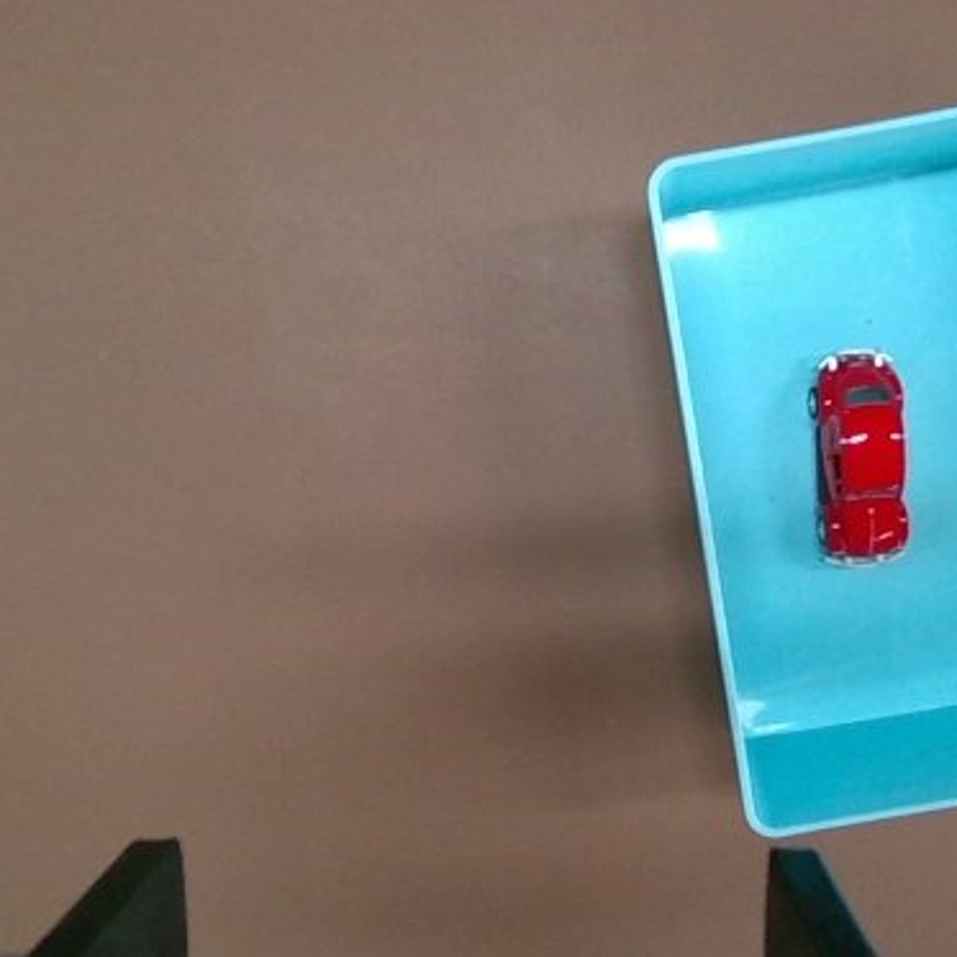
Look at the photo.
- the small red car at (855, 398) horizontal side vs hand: right
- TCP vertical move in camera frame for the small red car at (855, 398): up
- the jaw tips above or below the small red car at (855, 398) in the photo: below
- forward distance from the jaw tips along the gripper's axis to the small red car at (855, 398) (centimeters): 35.0
